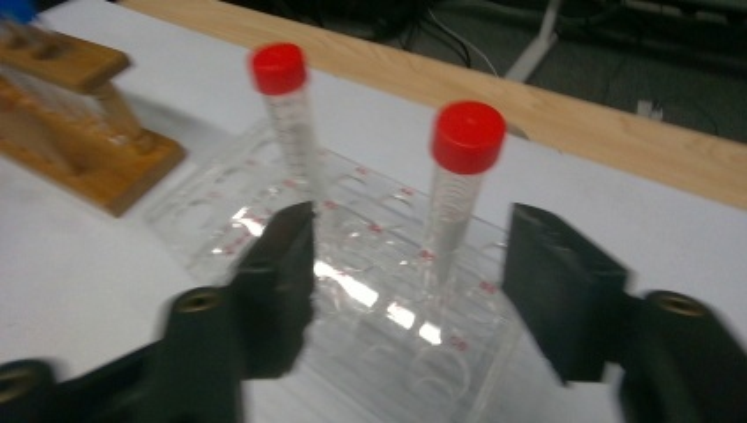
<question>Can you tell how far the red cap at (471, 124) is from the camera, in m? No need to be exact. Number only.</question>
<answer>0.11</answer>
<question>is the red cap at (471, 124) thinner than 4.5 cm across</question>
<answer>Yes.</answer>
